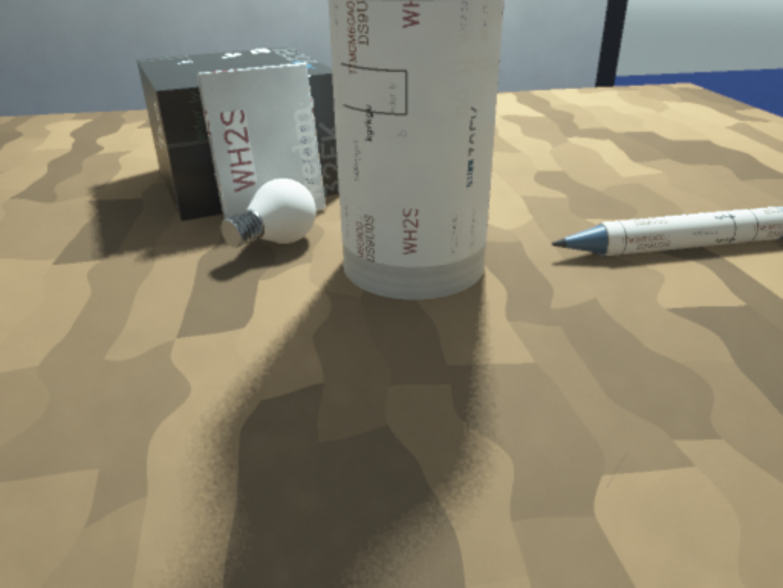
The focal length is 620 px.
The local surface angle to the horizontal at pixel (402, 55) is 90°.
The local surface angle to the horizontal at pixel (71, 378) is 0°.
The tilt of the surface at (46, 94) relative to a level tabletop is 90°.
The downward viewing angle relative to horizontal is 30°.
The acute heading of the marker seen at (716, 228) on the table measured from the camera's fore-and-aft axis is 80°.
